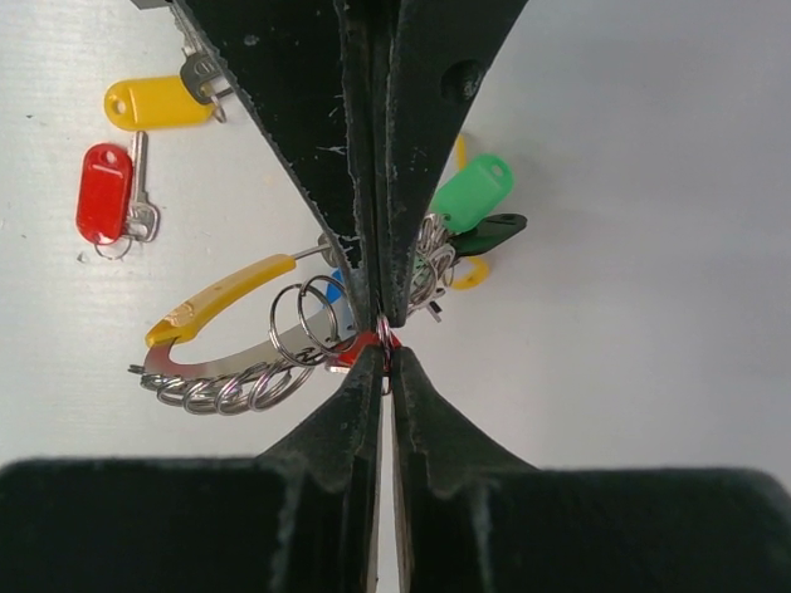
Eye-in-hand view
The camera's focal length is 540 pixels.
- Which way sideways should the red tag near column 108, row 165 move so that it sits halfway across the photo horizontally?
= right
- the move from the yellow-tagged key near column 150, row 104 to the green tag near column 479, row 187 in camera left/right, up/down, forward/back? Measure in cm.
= right by 14.9, down by 3.9, back by 0.5
